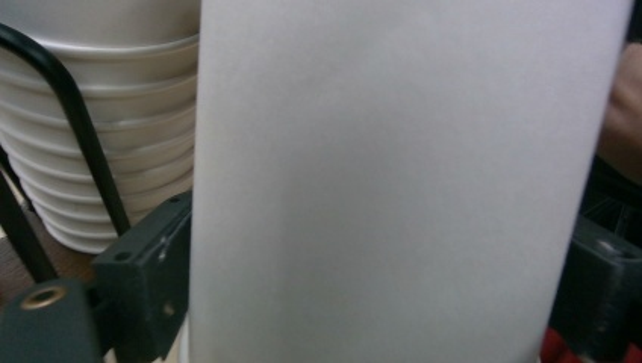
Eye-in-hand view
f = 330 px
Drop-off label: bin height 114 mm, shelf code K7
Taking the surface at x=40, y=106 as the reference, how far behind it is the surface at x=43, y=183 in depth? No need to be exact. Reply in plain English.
27 mm farther.
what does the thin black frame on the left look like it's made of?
Black-coated metal wire
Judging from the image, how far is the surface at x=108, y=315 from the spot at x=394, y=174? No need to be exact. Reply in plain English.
I get 58 mm.
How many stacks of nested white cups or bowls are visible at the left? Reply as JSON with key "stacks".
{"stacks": 1}
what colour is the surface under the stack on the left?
Dark brown
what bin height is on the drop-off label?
114 mm
